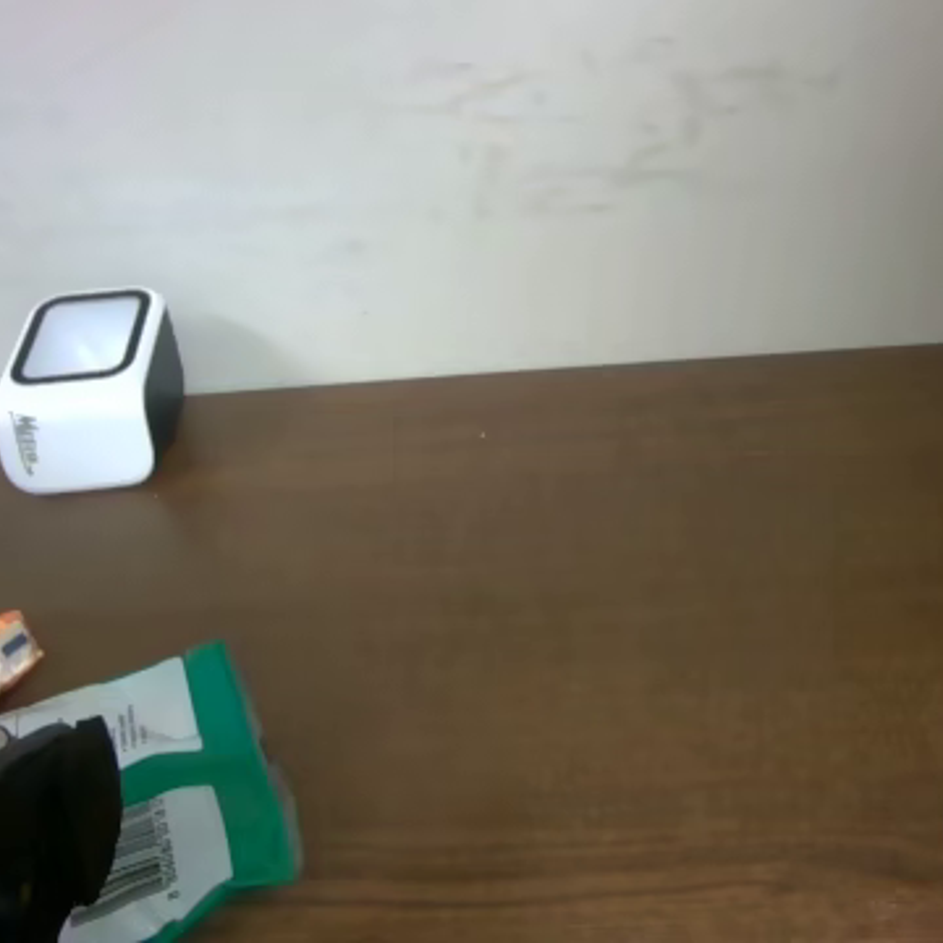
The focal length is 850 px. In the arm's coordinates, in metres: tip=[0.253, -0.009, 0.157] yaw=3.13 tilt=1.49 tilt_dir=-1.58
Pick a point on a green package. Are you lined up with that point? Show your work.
Green package: at (166, 789)
Going straight down, the gripper lands: below the picture
Error right in the picture: about -0.131 m
Error up in the picture: about 0.132 m
Picture right, in the arm's axes = (cos(yaw), sin(yaw)) = (cos(3.13), sin(3.13)) = (-1.000, 0.012)
Picture up, in the arm's axes = (-sin(yaw), cos(yaw)) = (-0.012, -1.000)
Move = error right * picture right + error up * picture up = -0.131 * (-1.000, 0.012) + 0.132 * (-0.012, -1.000) = (0.129, -0.134) m
New position = tip + move = (0.253, -0.009) + (0.129, -0.134) = (0.382, -0.143) m
Length of the move = sqrt(0.129^2 + (-0.134)^2) = 0.186 m
Lined up (within 0.02 m)? 0.186 >= 0.02, so no
